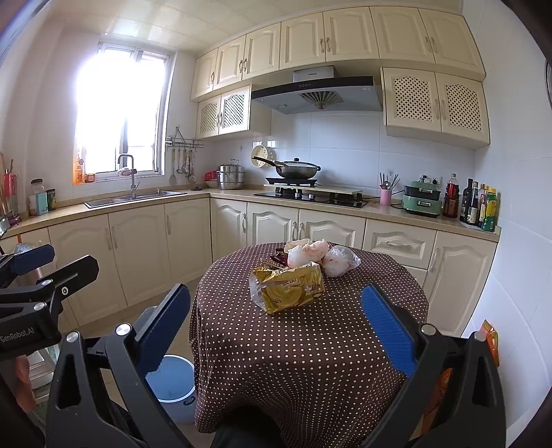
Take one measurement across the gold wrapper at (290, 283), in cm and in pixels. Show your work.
Actual size ≈ 14.8 cm
Edges: (250, 294), (322, 275)
Size in the image = √((322 - 250)² + (294 - 275)²) = 74 px
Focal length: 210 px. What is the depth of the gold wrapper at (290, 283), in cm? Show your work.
Distance from the camera = focal length × actual size / size in the image = 210 × 14.8 / 74 = 42.0 cm
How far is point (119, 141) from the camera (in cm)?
145.6
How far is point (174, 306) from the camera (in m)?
0.093
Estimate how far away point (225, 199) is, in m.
1.605
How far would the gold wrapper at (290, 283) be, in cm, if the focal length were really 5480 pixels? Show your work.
Distance from the camera = focal length × actual size / size in the image = 5480 × 14.8 / 74 = 1096.0 cm
